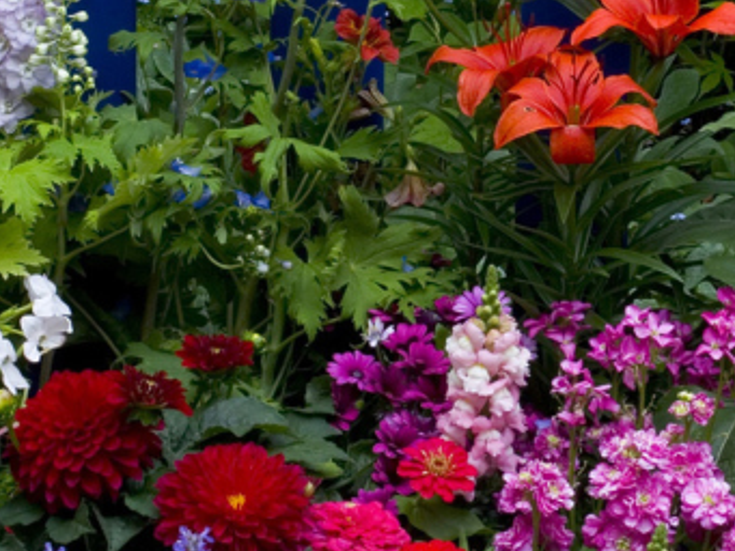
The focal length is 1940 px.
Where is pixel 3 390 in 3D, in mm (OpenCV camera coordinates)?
(-444, 140, 2364)

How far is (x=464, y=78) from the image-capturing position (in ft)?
8.72

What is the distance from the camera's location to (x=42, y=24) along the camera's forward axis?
2.57 meters

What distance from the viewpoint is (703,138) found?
282 centimetres

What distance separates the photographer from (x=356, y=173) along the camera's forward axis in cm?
295

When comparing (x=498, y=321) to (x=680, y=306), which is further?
(x=680, y=306)

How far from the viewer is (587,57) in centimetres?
262

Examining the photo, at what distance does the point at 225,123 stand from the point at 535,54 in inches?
18.8

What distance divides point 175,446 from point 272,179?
0.49 m

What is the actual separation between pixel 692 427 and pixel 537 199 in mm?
562

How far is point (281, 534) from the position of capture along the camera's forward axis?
7.24 ft

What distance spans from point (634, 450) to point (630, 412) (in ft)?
0.84

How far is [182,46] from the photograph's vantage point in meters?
2.75

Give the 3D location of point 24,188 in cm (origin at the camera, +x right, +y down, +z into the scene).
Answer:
(-43, -11, 241)

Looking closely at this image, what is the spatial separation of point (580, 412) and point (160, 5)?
2.66 feet

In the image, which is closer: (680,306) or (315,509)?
(315,509)

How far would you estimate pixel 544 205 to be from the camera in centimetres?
287

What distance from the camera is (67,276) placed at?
109 inches

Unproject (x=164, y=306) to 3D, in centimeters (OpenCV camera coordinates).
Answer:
(-29, 4, 282)

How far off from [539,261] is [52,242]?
71cm
